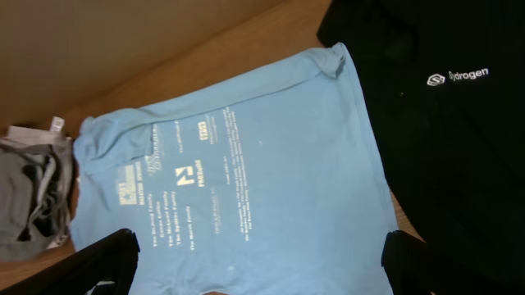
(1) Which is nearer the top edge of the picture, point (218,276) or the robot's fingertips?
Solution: The robot's fingertips are closer to the top edge than point (218,276).
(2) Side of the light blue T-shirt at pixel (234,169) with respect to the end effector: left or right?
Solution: That's left.
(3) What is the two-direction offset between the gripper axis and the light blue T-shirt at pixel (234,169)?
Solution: It's 54mm to the left and 189mm down.
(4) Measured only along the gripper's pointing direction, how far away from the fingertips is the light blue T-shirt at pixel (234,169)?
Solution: It's 389mm.
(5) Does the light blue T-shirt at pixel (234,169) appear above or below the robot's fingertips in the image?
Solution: The light blue T-shirt at pixel (234,169) appears above the robot's fingertips in the image.
